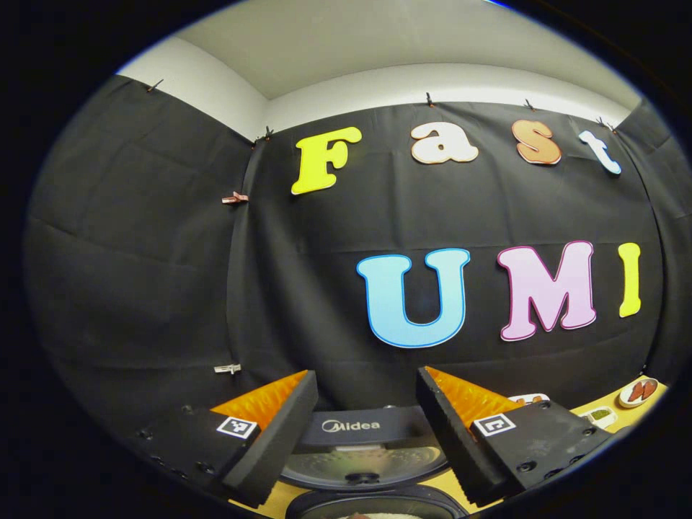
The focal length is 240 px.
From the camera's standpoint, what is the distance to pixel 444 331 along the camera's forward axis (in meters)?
0.57

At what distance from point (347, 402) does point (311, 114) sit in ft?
4.51

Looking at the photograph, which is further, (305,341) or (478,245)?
(305,341)

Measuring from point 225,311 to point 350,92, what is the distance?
126.4 centimetres

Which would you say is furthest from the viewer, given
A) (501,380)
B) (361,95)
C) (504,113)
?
(361,95)

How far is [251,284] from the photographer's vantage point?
0.83 m

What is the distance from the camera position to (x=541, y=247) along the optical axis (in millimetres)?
498

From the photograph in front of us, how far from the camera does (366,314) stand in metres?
0.67

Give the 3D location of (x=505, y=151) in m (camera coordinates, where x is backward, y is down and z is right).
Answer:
(-0.557, -0.428, 0.524)

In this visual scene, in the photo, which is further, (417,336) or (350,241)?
(350,241)

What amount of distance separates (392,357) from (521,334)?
38.7cm

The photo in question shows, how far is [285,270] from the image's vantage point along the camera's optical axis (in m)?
0.79

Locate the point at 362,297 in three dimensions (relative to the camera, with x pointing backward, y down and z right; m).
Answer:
(-0.688, 0.130, 0.048)

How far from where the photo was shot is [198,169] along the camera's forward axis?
71.4 cm

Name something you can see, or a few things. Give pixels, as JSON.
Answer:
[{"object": "open rice cooker", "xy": [365, 460]}]

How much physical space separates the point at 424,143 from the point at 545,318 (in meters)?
0.75

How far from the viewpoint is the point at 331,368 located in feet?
2.14

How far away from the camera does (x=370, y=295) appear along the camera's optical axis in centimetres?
68.3
